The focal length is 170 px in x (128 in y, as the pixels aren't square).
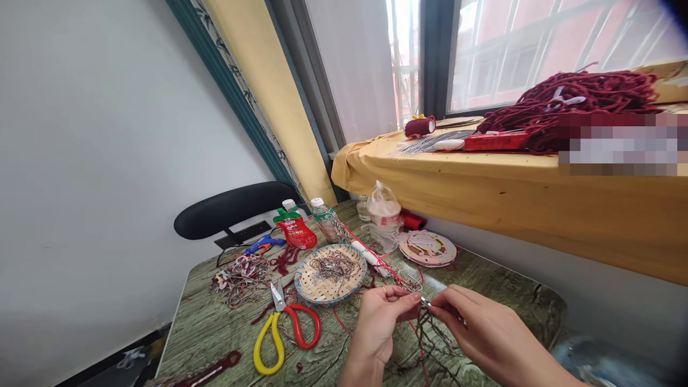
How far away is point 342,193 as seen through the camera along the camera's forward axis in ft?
2.64

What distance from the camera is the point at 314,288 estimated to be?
1.340 feet

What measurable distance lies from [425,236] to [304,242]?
1.188ft

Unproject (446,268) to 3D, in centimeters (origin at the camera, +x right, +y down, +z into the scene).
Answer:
(24.3, 23.5, 40.1)

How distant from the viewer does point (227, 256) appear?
1.984 feet

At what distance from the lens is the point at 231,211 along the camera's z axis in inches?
30.56

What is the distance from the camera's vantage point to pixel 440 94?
802mm

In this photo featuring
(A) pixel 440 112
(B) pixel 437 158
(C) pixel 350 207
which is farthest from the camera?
(A) pixel 440 112

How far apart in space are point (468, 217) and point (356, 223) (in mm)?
364

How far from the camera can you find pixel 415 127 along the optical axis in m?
0.58

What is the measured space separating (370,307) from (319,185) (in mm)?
551

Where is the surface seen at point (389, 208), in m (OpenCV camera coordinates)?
(0.123, 0.051, 0.455)

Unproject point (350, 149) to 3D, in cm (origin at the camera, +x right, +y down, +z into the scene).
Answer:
(2.1, -20.1, 58.1)

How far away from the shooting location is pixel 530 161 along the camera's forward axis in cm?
25.7

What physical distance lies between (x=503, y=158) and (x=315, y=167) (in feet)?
1.72

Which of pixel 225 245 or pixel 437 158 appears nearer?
pixel 437 158

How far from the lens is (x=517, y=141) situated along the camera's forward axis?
0.29 meters

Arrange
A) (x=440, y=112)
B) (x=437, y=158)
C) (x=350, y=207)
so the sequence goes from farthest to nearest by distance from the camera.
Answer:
(x=440, y=112) > (x=350, y=207) > (x=437, y=158)

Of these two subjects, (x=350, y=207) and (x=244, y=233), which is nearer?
(x=350, y=207)

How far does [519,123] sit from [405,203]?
32.0 centimetres

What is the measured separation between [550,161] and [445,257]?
31.7 cm

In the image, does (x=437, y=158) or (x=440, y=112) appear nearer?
(x=437, y=158)

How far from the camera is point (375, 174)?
0.50 m
